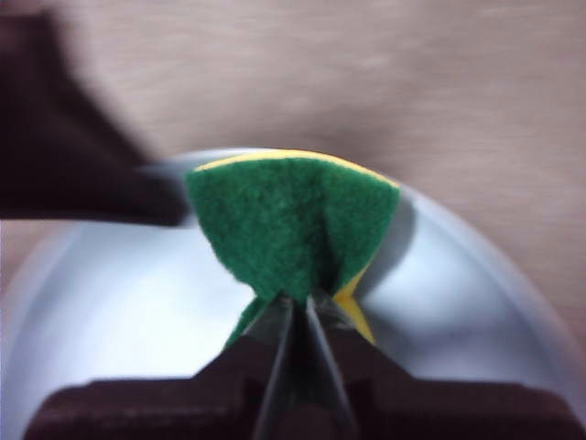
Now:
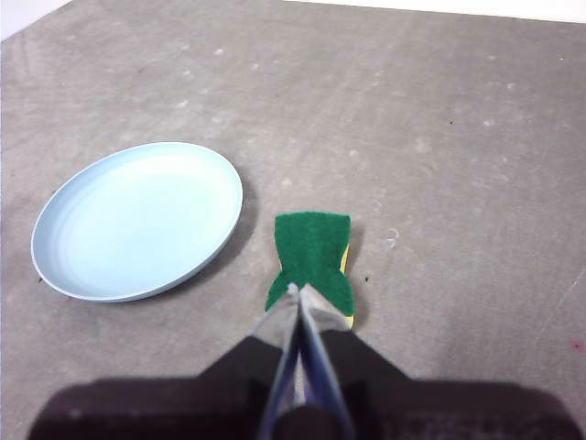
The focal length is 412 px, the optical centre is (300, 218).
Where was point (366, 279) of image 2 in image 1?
out of view
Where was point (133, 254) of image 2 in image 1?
hidden
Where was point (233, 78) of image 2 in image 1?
[467, 22]
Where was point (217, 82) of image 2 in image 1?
[442, 27]
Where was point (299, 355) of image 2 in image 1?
on the gripper
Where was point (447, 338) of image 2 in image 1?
out of view
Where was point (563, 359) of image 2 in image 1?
out of view
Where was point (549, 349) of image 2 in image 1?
out of view
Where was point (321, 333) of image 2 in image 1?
on the gripper
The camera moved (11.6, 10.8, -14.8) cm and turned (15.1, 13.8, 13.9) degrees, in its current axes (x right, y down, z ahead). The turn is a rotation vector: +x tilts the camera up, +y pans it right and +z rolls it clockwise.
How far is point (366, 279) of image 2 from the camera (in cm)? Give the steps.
Match in image 1: out of view, so can't triangulate
Estimated depth ~ 35.5 cm
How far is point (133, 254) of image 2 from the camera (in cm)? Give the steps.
Match in image 1: hidden, so can't triangulate
Estimated depth ~ 38.8 cm
